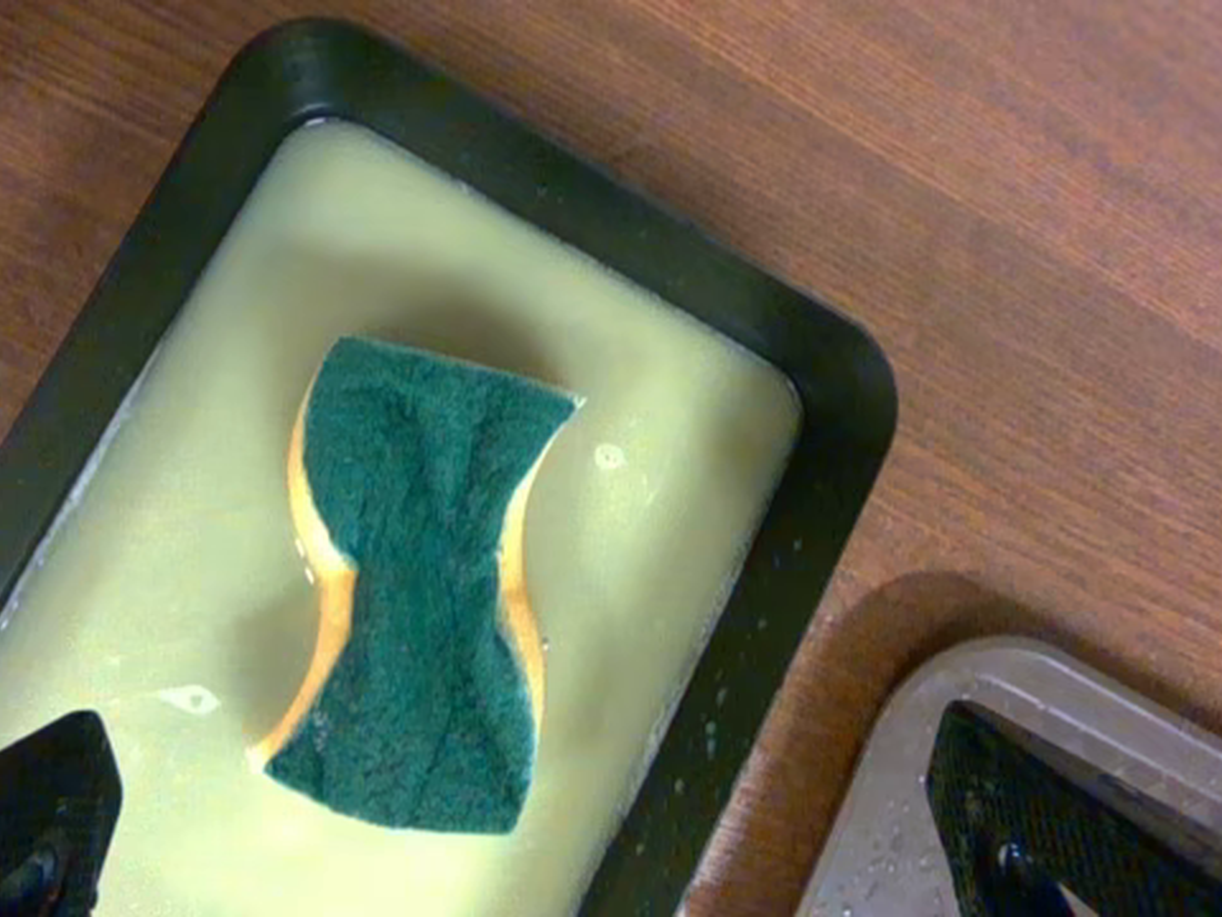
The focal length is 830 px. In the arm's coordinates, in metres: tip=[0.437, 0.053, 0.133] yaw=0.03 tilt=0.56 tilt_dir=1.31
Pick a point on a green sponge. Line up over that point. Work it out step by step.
Green sponge: at (406, 737)
Going straight down, the gripper lands at: (444, 629)
Gap right in the image ≈ -0.009 m
Gap up in the image ≈ -0.027 m
Image right, in the arm's axes = (cos(yaw), sin(yaw)) = (cos(0.03), sin(0.03)) = (1.000, 0.030)
Image up, in the arm's axes = (-sin(yaw), cos(yaw)) = (-0.030, 1.000)
Move = gap right × image right + gap up × image up = -0.009 × (1.000, 0.030) + (-0.027) × (-0.030, 1.000) = (-0.008, -0.027) m
Target = tip + move = (0.437, 0.053) + (-0.008, -0.027) = (0.429, 0.026) m
Length of the move = √((-0.008)² + (-0.027)²) = 0.028 m
Lined up already (within 0.02 m)? 0.028 ≥ 0.02, so no
